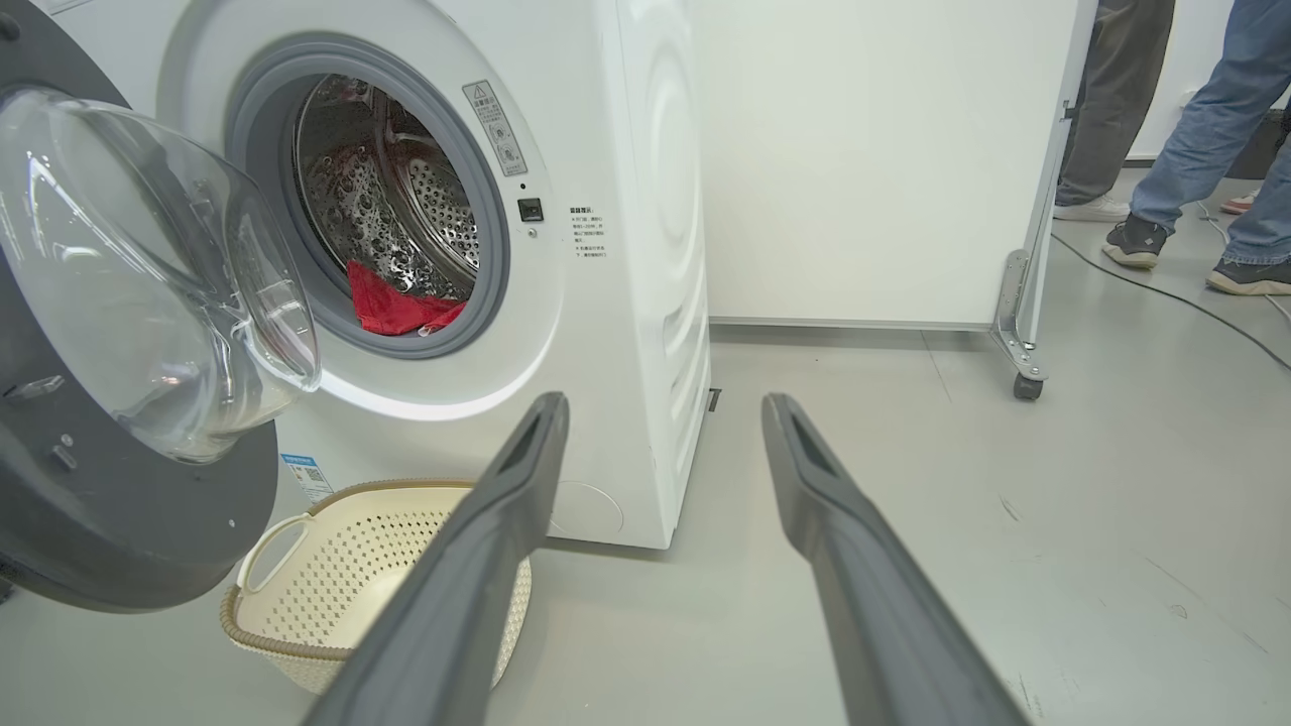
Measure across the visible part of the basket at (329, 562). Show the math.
True size ≈ 23.2 cm
Opposite edges: (262, 655), (387, 482)
Size in pixels = √((387 − 262)² + (655 − 482)²) = 213 px
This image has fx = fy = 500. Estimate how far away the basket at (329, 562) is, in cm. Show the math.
Depth = focal length × true size ÷ size in pixels = 500 × 23.2 ÷ 213 = 54.5 cm
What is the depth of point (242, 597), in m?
0.492
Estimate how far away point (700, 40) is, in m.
0.827
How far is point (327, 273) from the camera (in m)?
0.622
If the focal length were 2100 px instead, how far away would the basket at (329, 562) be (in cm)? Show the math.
Depth = focal length × true size ÷ size in pixels = 2100 × 23.2 ÷ 213 = 228.7 cm
